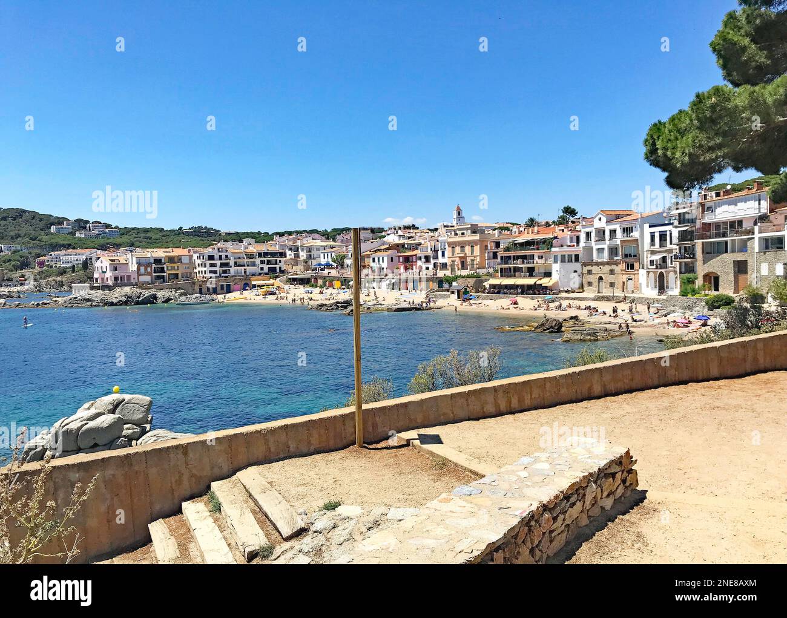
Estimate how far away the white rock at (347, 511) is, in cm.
647.3
